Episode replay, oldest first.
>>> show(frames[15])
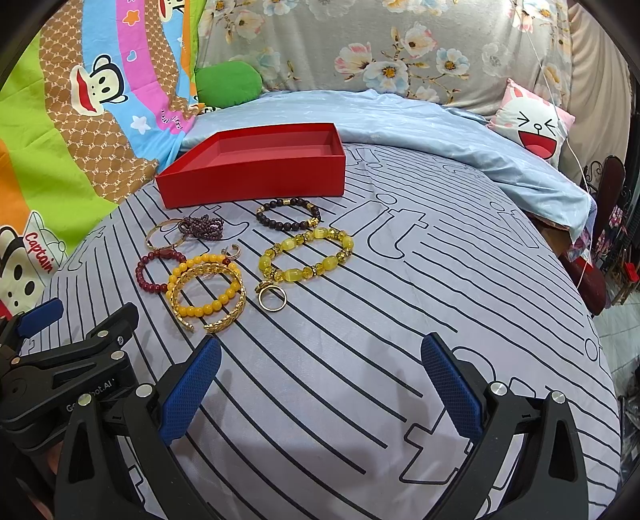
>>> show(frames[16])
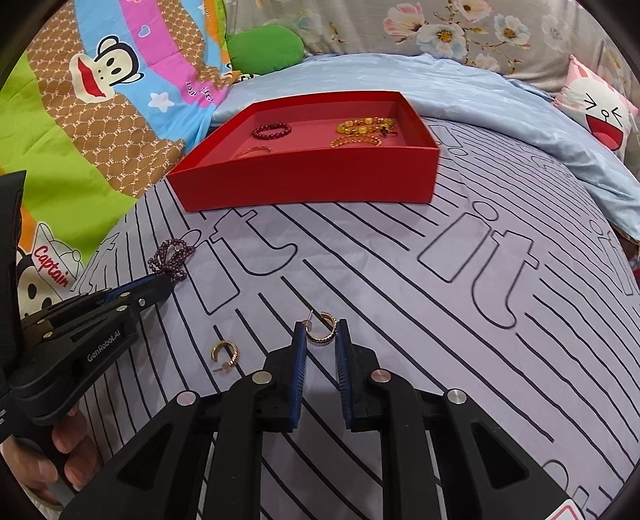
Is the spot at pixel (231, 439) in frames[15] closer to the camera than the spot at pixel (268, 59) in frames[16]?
Yep.
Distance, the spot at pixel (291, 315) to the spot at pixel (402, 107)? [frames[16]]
About 12.1 in.
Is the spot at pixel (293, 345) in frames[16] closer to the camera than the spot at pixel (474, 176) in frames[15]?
Yep.
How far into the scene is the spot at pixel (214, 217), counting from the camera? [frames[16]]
About 8.6 in.
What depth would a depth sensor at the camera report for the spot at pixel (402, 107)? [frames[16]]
About 10.7 in.
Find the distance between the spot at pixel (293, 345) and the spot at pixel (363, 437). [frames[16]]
About 2.3 in.
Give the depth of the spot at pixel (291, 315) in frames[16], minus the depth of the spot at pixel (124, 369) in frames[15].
2.7 in.
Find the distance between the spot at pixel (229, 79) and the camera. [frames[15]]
About 32.1 in.
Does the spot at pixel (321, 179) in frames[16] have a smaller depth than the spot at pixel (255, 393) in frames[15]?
Nope.
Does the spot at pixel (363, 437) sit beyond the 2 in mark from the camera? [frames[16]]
Yep.
